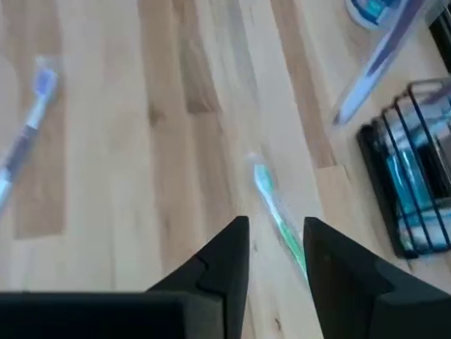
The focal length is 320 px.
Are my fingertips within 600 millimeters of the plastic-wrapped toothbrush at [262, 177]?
yes
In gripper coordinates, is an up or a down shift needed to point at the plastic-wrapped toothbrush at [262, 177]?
down
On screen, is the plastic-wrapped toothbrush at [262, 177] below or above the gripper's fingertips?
above
